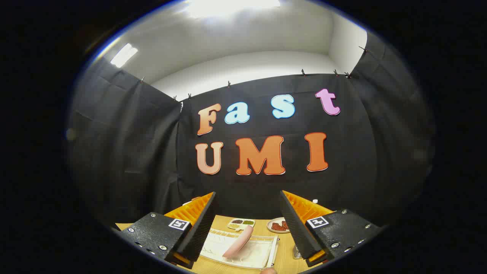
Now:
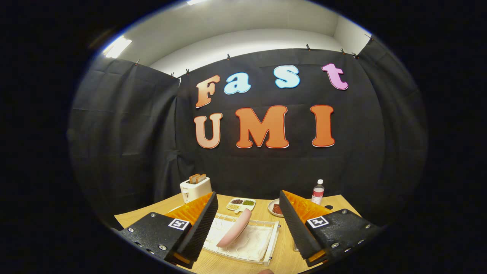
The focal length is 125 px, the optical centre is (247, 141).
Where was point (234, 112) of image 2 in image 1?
[234, 142]
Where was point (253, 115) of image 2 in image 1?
[252, 145]
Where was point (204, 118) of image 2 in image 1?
[205, 145]
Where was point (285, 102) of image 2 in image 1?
[282, 131]
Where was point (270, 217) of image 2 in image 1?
[269, 233]
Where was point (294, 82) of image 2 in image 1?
[290, 112]
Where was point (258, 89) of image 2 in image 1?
[257, 119]
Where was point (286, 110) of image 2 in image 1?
[282, 140]
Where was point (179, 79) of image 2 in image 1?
[181, 103]
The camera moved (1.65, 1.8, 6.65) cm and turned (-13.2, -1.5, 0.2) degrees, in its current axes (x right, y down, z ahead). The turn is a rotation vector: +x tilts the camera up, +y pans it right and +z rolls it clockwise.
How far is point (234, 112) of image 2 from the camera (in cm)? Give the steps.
Match in image 1: (234, 142)
Lens distortion: too large to triangulate
Depth ≈ 86.6 cm
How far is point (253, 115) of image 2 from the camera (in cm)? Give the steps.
Match in image 1: (252, 145)
Lens distortion: too large to triangulate
Depth ≈ 81.6 cm
